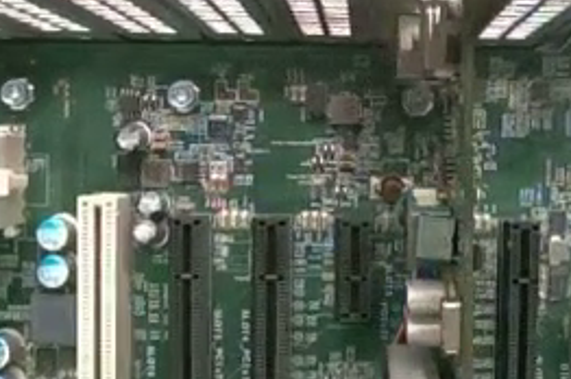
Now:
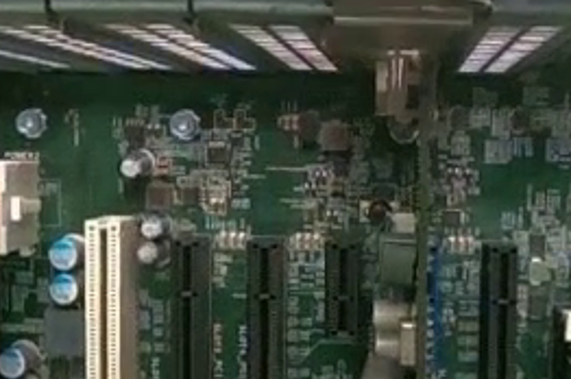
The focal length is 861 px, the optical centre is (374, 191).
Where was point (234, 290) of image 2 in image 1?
[236, 273]
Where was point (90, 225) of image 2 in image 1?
[83, 201]
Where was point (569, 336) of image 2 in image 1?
out of view
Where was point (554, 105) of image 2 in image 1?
out of view
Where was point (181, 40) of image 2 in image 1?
out of view
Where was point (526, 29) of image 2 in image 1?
out of view
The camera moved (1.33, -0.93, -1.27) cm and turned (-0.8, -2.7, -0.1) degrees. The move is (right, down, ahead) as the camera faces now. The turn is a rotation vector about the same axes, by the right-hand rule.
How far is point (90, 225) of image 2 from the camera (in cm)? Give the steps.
Match in image 1: (83, 201)
Lens distortion: small
Without the rotation = (83, 201) rotated by (0.8, 2.7, 0.1) degrees = (128, 188)
Disparity in x = 128 - 90 = 38 px
Pixels from centre = 128 - 374 = -246 px
Depth = (focal length * move right - pixels from centre * move ahead) / disparity = (861 * 1.33 - (-246) * (-1.27)) / 38 = (1145.13 - 312.42) / 38 = 832.71 / 38 = 21.9 cm
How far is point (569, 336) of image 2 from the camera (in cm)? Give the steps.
Match in image 1: out of view, so can't triangulate
Depth: about 20.8 cm
